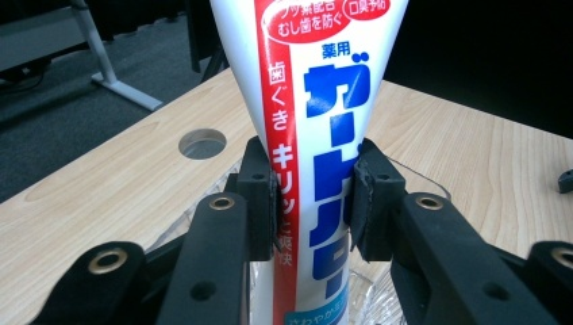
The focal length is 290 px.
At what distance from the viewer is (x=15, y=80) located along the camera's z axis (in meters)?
1.592

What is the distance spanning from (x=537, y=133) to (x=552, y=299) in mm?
389

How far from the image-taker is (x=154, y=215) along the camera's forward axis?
24.8cm

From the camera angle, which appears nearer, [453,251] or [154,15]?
[453,251]

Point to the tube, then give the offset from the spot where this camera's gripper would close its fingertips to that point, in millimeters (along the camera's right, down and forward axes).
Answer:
[318, 136], offset (-1, -9, -28)

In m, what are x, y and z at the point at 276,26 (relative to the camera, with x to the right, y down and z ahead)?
(-0.003, -0.034, 0.074)

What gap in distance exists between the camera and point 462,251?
59 millimetres

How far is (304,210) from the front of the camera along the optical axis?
89 millimetres

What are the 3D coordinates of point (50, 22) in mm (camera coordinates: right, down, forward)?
(-1042, -619, 1285)

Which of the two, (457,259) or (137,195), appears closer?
(457,259)

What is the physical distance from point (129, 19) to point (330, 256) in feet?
8.194

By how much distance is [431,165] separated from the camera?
30.3 centimetres

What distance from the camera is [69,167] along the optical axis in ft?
0.929

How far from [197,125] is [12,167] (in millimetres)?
1318

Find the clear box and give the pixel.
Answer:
(368, 298)

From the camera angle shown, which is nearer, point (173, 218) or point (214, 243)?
point (214, 243)

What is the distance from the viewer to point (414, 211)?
0.234 ft

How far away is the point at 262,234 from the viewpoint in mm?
84

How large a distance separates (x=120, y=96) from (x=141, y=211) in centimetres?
157.1
